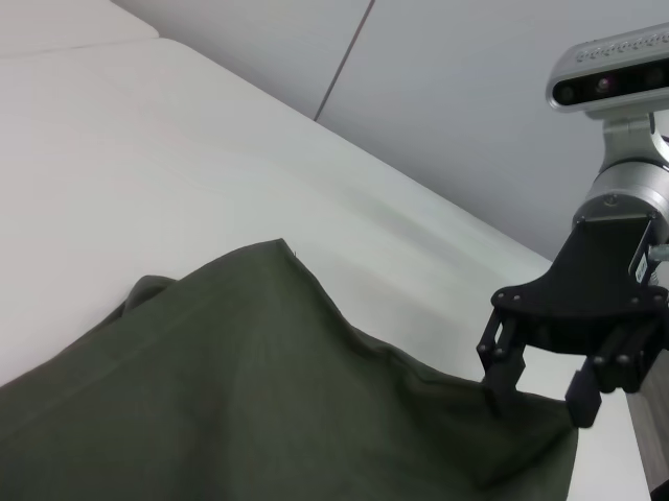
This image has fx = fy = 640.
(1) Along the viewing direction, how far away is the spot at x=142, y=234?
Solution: 16.2in
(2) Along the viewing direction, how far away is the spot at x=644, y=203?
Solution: 14.5in
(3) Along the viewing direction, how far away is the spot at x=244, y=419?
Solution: 10.7in
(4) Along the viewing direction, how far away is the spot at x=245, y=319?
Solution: 12.6in
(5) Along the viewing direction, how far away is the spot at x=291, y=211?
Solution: 21.2in
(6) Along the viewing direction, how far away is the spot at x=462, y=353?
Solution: 18.7in
